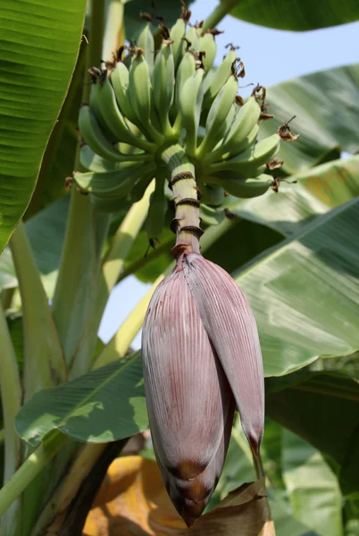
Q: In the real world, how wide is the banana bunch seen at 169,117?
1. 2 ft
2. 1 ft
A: 2
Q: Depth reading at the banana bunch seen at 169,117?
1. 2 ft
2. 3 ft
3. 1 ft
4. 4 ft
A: 4
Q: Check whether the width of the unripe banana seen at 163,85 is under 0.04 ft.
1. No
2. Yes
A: 1
